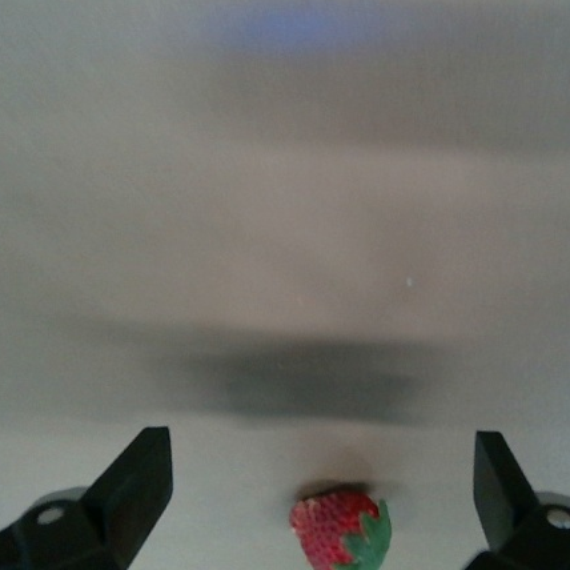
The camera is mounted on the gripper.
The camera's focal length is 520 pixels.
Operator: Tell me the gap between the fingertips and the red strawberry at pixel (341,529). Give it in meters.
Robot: 0.040 m
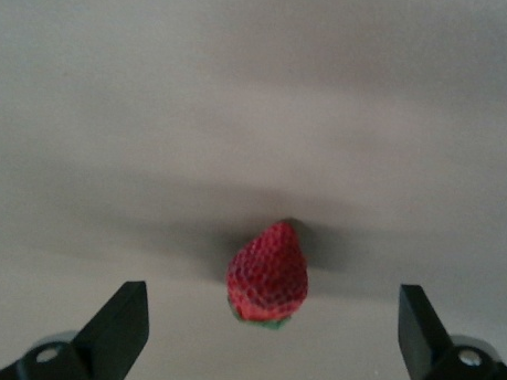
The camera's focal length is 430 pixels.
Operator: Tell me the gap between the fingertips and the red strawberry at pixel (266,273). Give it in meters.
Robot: 0.013 m
